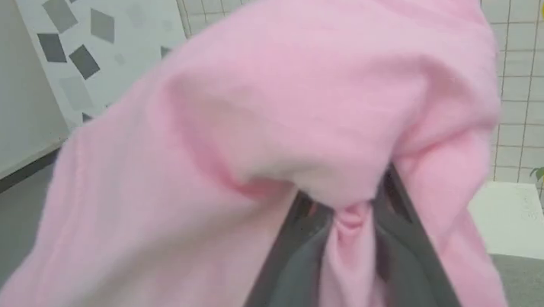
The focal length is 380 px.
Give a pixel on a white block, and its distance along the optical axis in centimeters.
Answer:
(510, 218), 65.7 centimeters

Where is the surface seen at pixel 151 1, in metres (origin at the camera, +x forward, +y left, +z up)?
(0.910, 0.278, 0.356)

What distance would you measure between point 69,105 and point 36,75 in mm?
514

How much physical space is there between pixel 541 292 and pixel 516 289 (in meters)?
0.020

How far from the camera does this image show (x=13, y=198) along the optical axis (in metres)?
1.498

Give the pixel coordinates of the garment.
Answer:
(278, 134)

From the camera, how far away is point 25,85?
159.0 cm

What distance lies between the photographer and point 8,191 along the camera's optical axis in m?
1.564

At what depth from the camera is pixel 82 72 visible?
3.707 ft

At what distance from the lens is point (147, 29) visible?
95.5cm

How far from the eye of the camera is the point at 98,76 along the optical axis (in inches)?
43.66

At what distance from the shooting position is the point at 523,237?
60.8cm

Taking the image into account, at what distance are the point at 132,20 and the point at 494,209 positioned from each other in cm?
94.0

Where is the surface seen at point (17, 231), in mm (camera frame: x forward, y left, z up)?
(1290, 789, -243)

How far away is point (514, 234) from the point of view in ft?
2.034
